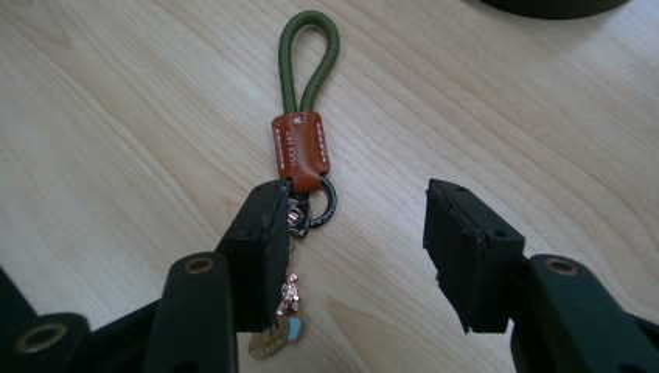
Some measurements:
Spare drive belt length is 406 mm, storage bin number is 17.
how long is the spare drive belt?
406 mm
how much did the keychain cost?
Can't tell from the photo
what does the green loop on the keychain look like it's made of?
It looks like braided cord or rope.
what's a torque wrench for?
It tightens a bolt or nut to a set torque.
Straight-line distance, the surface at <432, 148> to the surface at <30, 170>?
214mm
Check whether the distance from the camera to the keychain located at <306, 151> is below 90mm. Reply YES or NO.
NO
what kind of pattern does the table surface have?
Light wood grain
